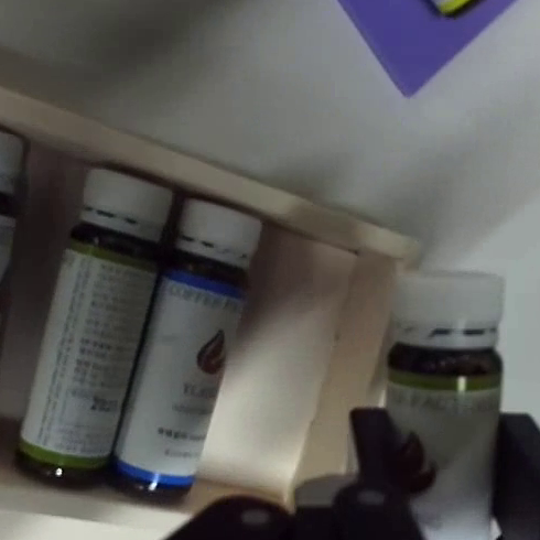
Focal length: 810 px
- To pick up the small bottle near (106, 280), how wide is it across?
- About 2.3 centimeters
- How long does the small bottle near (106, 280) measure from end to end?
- About 8.0 centimeters
